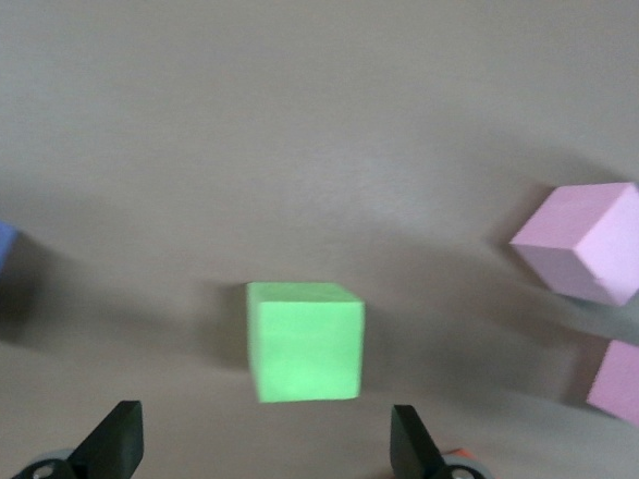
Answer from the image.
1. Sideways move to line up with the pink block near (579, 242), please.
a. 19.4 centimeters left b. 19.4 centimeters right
b. 19.4 centimeters right
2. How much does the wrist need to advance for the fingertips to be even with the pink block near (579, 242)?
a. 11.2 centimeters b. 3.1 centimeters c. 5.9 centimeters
a. 11.2 centimeters
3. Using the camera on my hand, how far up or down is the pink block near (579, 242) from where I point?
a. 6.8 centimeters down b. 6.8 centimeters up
b. 6.8 centimeters up
